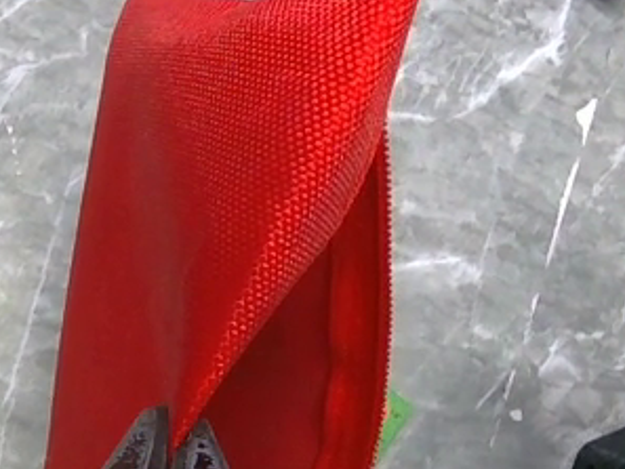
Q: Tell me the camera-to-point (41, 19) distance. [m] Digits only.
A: 0.336
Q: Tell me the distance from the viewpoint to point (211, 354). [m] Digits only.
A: 0.125
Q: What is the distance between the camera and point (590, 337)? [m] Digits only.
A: 0.429
